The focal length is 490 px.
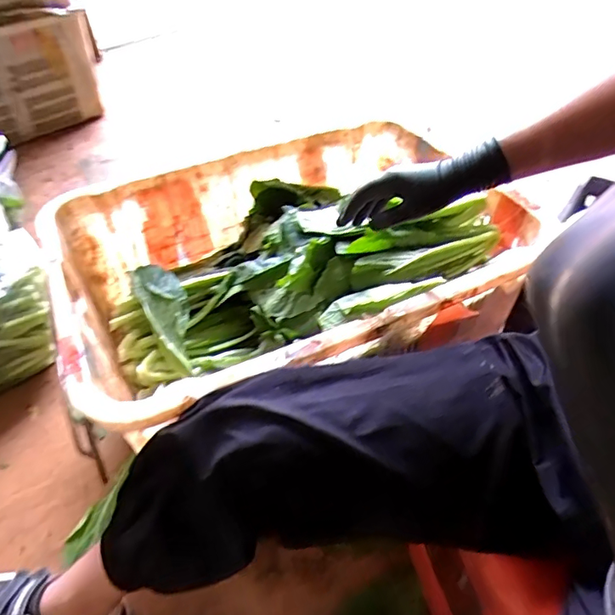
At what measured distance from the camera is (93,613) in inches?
23.90

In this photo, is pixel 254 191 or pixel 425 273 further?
pixel 254 191

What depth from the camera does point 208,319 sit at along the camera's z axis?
859 millimetres

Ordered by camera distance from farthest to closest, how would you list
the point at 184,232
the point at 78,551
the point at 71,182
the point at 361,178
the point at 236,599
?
the point at 71,182, the point at 361,178, the point at 184,232, the point at 78,551, the point at 236,599

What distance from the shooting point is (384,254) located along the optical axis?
721 mm

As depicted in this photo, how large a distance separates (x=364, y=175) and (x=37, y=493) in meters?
0.86

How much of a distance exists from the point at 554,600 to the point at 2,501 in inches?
33.39

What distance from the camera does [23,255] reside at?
0.97m

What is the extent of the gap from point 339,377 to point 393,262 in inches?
10.96

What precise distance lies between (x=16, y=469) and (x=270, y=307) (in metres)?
0.56

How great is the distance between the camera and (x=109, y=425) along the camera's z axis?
48.9 centimetres

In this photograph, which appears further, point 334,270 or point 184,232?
point 184,232

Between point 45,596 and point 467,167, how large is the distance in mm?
727

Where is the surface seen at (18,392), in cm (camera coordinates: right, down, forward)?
(-59.8, 17.5, 100.8)

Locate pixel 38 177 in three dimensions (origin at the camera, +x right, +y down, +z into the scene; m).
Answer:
(-0.958, -0.461, 1.736)

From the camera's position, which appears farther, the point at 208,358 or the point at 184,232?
the point at 184,232

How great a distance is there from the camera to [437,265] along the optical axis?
0.76 metres

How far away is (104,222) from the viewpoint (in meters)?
0.85

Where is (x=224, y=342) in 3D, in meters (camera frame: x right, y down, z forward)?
(-0.141, 0.060, 0.830)

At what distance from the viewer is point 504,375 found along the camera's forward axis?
460 millimetres

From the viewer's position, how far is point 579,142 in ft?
1.59

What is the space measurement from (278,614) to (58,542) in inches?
14.52

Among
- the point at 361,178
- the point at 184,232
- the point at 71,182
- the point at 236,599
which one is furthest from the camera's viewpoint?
the point at 71,182
